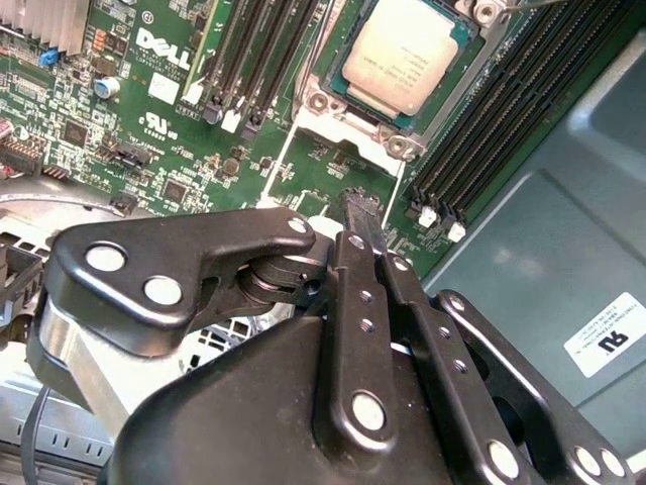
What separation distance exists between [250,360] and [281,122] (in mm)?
163

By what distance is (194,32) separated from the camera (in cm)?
18.6

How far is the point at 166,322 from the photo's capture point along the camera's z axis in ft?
0.214

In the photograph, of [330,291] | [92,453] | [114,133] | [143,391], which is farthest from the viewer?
[92,453]

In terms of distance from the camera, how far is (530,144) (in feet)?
0.695

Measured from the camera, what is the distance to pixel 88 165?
0.223 meters

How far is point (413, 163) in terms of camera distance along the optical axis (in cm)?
22.0

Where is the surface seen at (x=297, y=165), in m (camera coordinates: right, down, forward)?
(-0.014, -0.042, 0.221)

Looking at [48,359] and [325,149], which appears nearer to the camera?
[48,359]

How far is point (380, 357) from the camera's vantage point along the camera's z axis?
7.6 centimetres

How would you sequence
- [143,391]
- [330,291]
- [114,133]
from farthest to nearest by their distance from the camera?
[114,133] → [330,291] → [143,391]

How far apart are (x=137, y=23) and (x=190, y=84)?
0.046m

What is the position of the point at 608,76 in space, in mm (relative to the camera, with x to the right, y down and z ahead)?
(139, -80, 192)

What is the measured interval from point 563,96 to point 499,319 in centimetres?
11.6

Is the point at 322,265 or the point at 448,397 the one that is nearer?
the point at 448,397

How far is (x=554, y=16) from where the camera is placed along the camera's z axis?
0.587ft

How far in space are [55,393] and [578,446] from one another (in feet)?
0.757

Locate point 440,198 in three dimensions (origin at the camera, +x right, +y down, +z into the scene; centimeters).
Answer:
(6.8, -2.4, 22.8)

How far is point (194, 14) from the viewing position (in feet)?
0.597

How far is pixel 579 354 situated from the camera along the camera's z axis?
0.478 feet

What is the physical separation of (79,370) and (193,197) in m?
0.174

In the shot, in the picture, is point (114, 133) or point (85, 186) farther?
point (85, 186)

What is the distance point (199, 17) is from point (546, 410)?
19.9cm
